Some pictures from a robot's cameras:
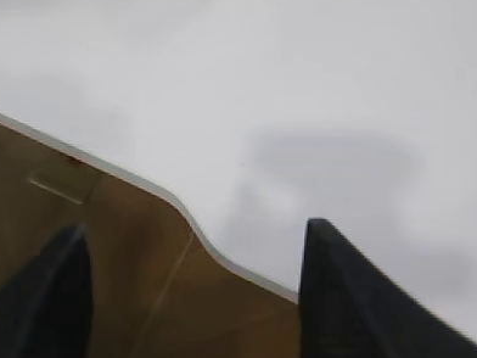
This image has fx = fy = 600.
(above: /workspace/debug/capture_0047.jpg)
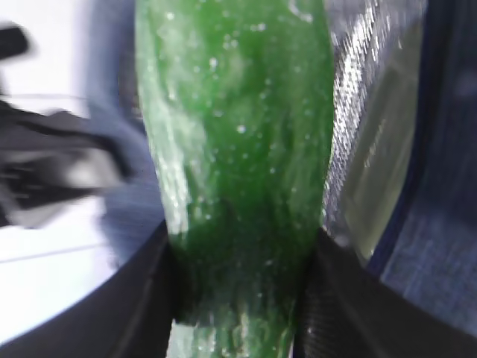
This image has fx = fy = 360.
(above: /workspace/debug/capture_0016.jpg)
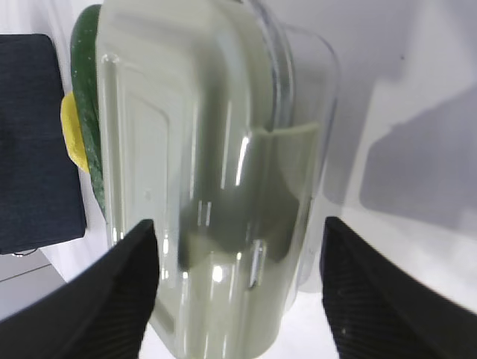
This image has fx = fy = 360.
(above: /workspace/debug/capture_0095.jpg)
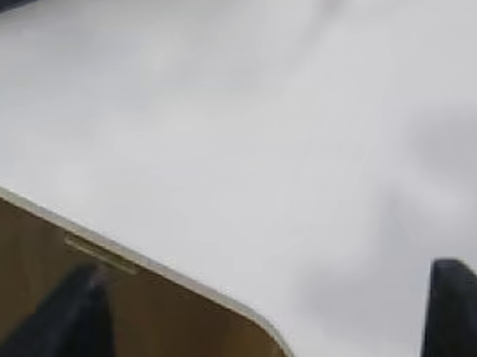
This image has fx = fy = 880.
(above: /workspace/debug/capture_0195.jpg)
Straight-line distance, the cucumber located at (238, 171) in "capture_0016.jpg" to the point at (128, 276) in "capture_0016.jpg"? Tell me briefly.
About 3.5 centimeters.

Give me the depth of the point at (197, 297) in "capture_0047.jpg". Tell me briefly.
Roughly 105.6 centimeters from the viewpoint.

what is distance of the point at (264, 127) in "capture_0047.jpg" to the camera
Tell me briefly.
Around 39.9 centimeters.

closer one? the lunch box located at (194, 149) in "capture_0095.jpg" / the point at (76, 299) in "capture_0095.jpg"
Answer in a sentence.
The nearer one is the point at (76, 299) in "capture_0095.jpg".

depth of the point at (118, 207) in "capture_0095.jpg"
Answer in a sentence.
The depth is 15.6 centimeters.

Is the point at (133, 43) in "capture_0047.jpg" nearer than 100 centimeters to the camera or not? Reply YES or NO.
YES

